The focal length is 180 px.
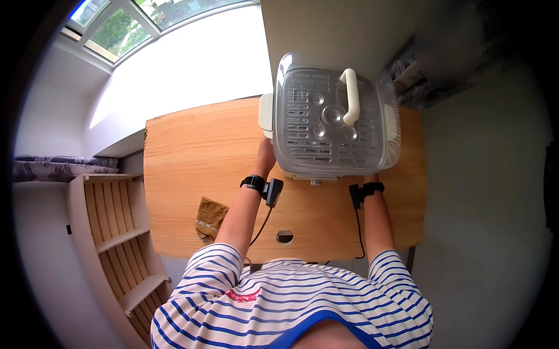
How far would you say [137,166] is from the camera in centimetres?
120.7

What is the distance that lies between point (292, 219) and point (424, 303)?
48.0cm

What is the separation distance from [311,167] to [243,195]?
0.569ft

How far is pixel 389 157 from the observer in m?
0.317

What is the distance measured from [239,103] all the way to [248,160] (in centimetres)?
21.5

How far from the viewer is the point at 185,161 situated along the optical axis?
0.572 meters

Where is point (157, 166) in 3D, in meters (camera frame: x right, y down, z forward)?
(-0.512, -0.082, 0.580)

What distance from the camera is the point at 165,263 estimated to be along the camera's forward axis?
1385 millimetres

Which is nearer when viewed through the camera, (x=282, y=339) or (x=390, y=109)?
(x=282, y=339)

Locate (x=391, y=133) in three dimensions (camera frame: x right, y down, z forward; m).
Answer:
(0.218, -0.110, 0.309)

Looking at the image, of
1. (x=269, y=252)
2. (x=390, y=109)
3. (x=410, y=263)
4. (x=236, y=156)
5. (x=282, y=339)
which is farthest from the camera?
(x=410, y=263)

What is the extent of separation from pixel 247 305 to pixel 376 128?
15.00 inches

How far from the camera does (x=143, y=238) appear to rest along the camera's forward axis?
56.06 inches

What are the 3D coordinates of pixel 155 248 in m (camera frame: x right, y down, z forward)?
(-0.571, 0.270, 0.604)

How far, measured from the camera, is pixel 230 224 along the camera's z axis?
0.362 meters

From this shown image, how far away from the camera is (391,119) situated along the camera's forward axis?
1.015 feet

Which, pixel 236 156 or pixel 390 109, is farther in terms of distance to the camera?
pixel 236 156

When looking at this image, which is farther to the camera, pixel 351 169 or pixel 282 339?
pixel 351 169

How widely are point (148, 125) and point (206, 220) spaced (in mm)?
493

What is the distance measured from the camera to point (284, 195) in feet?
1.912

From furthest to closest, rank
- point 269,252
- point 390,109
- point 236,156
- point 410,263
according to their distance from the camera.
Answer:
point 410,263 → point 269,252 → point 236,156 → point 390,109

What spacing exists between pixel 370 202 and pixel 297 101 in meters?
0.311

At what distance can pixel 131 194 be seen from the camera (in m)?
1.297
